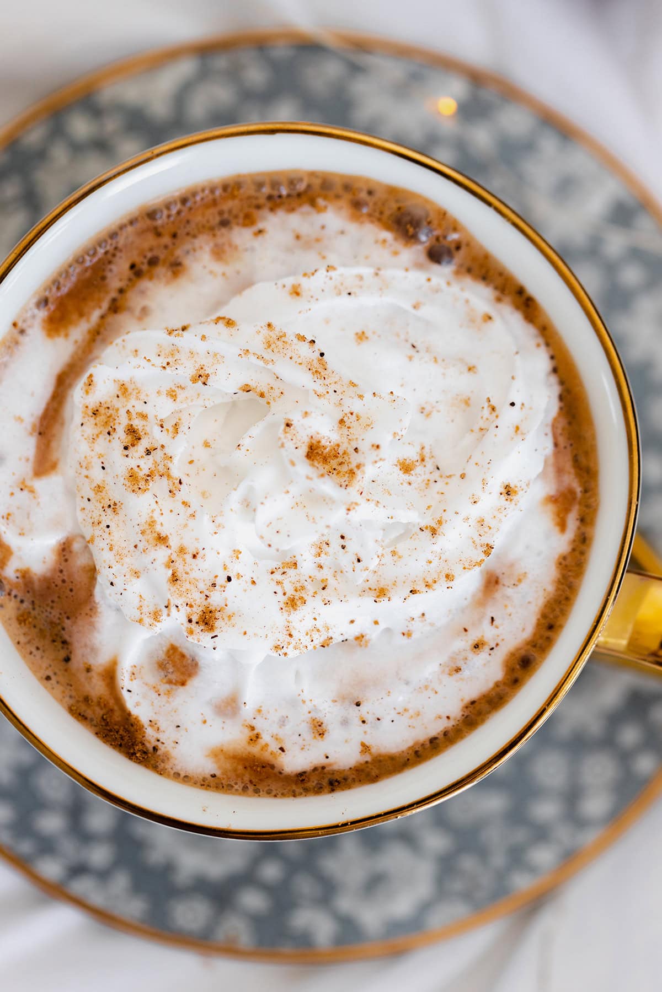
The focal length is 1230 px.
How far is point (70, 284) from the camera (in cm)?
16.0
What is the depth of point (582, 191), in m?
0.188
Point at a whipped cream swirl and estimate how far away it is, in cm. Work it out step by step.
Pixel: (311, 461)
Endpoints: (85, 532), (554, 381)
Size in the image = √((554 − 85)² + (532 − 381)²) = 493 px
True size ≈ 6.1 cm
Depth = focal length × true size ÷ size in the image = 1230 × 6.1 ÷ 493 = 15.2 cm
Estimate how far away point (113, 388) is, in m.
0.152
